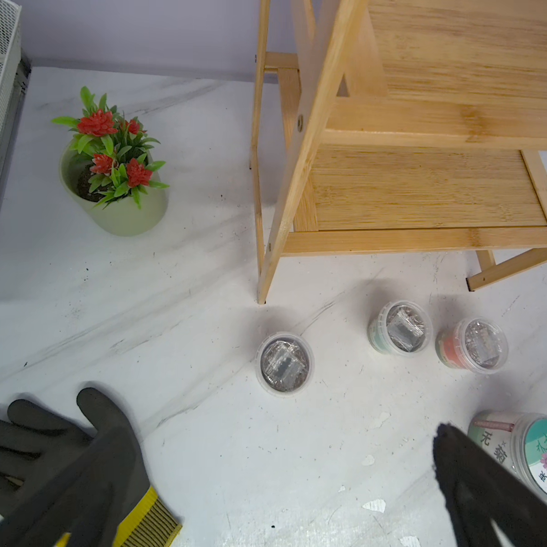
Input: How far ahead of the fingertips, along the gripper's axis, is the black glove at (x=35, y=445) in cm? Format: JSON
Output: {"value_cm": 15.2}
Input: Tell me the along-axis distance from the gripper's tips to the potted red plant. I need it in cm. Format: JSON
Output: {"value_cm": 27.9}
Input: Figure out whether the flower-lidded tub at (x=530, y=443) lies left or right of the hand. Format: JSON
Output: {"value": "right"}
Input: How far forward must the end effector still travel before its fingertips draw even with the flower-lidded tub at (x=530, y=443) in cm? Format: JSON
Output: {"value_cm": 16.3}
Input: Say the move that gets the fingers lined up with the potted red plant. I need it in cm. Format: JSON Count right and down as positive.
Output: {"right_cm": -19.3, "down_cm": -1.7}
Input: In the camera's picture, would you move the gripper up or down to point at the black glove at (x=35, y=445)? Format: JSON
Output: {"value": "down"}
Input: As the gripper's camera sees it, which way, up or down, to aim at the flower-lidded tub at (x=530, y=443)? Format: JSON
Output: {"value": "down"}
